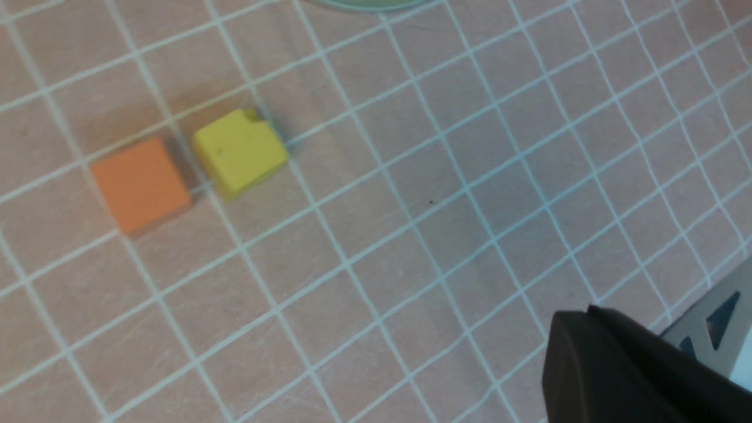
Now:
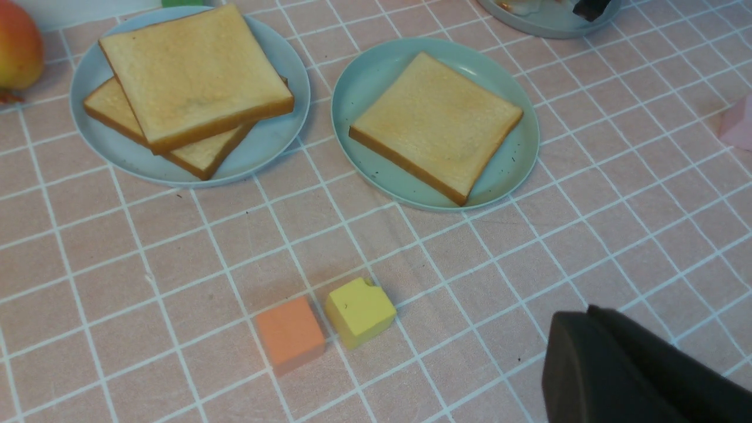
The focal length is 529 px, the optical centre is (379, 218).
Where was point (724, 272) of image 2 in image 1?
[658, 96]
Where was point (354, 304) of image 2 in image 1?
[231, 148]
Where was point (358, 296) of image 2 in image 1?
[236, 138]
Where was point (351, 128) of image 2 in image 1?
out of view
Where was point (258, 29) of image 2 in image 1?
out of view
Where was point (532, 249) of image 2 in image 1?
[460, 66]
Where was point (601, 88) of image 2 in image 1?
out of view
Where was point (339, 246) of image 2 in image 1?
[210, 57]
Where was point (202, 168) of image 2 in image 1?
out of view
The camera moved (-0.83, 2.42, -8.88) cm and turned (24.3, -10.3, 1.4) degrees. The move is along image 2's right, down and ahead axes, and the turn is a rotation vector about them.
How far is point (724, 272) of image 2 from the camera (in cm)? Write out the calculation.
Same point in image 1: (658, 96)
Lens distortion: small
Without the rotation = (658, 96) rotated by (-24.3, 10.3, -1.4) degrees = (790, 315)
Shift in x = 790 - 724 = 66 px
Pixels from centre = 790 - 379 = 411 px
Depth = (focal length * move right - pixels from centre * move ahead) / shift = (529 * (-0.83) - 411 * (-8.88)) / 66 = (-439.07 - (-3649.68)) / 66 = 3210.61 / 66 = 48.6 cm
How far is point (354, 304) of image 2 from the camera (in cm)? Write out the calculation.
Same point in image 1: (231, 148)
Lens distortion: small
Without the rotation = (231, 148) rotated by (-24.3, 10.3, -1.4) degrees = (329, 379)
Shift in y = 379 - 304 = 75 px
Pixels from centre = 379 - 218 = 161 px
Depth = (focal length * move down - pixels from centre * move ahead) / shift = (529 * 2.42 - 161 * (-8.88)) / 75 = (1280.18 - (-1429.68)) / 75 = 2709.86 / 75 = 36.1 cm
